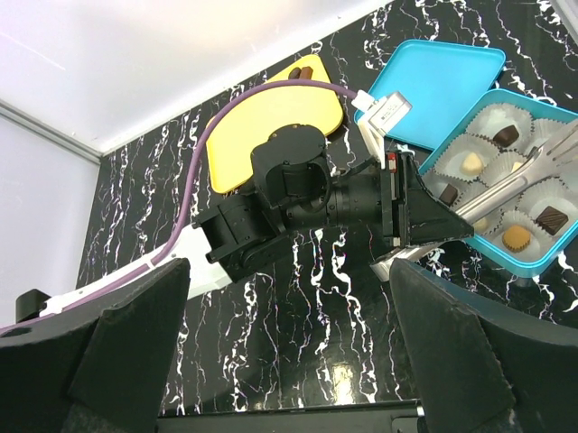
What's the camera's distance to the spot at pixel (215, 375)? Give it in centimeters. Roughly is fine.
It's about 59 centimeters away.

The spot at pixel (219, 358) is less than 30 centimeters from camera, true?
nope

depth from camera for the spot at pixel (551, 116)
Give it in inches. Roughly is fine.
17 inches or so.

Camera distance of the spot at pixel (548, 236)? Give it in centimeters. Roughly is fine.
40 centimeters, roughly.

